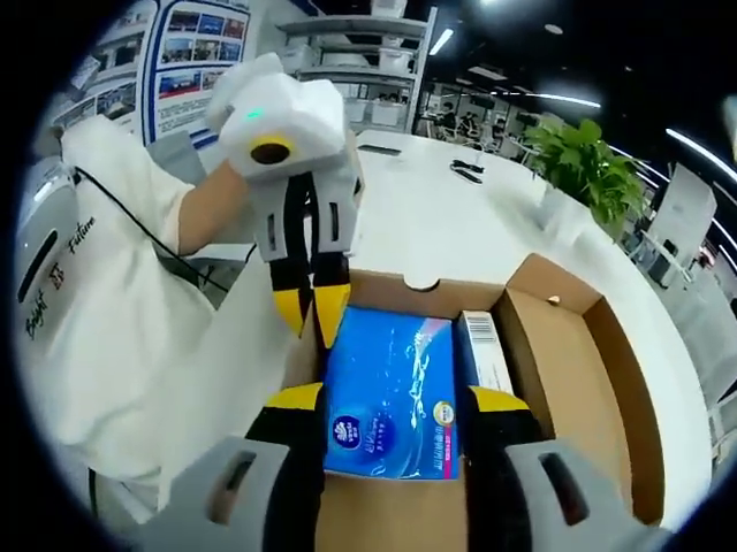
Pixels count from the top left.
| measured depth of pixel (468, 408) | 10 centimetres |
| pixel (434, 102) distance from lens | 423 centimetres |
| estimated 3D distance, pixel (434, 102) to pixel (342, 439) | 585 centimetres |
